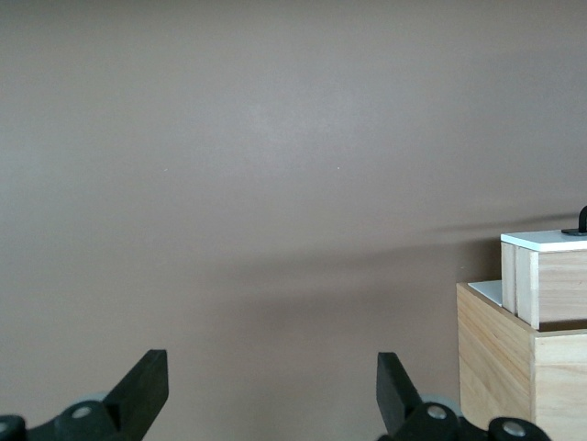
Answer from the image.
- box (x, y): column 495, row 368
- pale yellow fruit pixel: No pale yellow fruit in this image.
